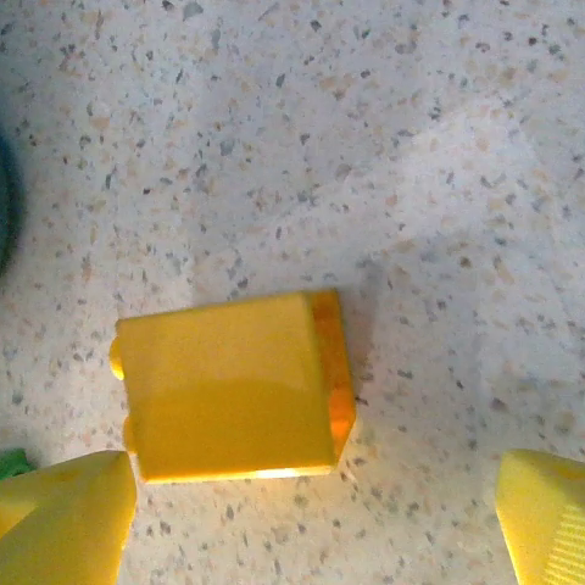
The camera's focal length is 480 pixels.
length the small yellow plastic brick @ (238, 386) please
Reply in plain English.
I make the small yellow plastic brick @ (238, 386) about 0.047 metres.

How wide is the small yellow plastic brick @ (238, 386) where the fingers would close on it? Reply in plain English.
The small yellow plastic brick @ (238, 386): about 0.032 metres.

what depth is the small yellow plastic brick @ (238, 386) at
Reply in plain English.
It's roughly 0.087 metres from the lens.

